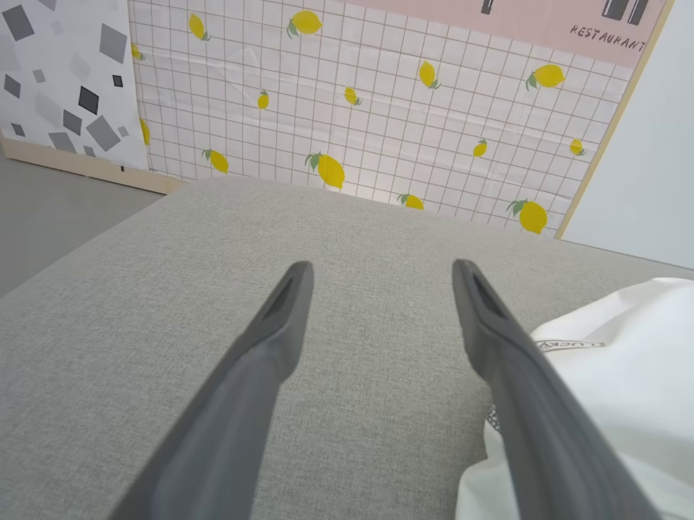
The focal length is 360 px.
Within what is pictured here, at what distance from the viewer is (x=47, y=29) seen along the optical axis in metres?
0.931

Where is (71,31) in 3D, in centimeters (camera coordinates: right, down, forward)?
(-73.8, -61.1, 92.1)

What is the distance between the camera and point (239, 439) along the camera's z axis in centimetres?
6.6

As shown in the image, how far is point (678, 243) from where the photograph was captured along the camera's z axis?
3.566 feet

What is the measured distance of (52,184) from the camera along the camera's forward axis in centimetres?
111.7

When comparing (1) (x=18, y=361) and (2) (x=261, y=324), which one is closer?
(2) (x=261, y=324)

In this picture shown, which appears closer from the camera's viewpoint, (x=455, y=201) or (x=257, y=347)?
(x=257, y=347)

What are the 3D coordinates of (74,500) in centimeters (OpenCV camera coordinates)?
(-13.2, 11.7, 17.3)

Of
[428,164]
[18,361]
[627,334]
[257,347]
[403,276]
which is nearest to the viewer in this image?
[257,347]

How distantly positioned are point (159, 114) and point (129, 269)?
0.883 meters

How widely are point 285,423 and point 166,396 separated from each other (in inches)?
2.90

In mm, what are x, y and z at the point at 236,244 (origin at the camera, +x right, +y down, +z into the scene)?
(-108, -16, 351)

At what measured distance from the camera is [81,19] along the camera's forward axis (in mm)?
900

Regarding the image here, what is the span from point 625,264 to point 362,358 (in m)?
0.403

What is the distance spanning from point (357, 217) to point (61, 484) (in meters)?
0.340

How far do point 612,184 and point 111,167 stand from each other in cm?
157.9

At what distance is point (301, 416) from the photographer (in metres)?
0.215

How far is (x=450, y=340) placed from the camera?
0.273m

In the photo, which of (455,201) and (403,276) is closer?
(403,276)

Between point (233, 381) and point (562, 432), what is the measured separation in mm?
61

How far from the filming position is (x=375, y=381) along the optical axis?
0.238m

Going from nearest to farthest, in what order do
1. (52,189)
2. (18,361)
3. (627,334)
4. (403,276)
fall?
(627,334)
(18,361)
(403,276)
(52,189)

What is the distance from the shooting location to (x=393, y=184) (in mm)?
987
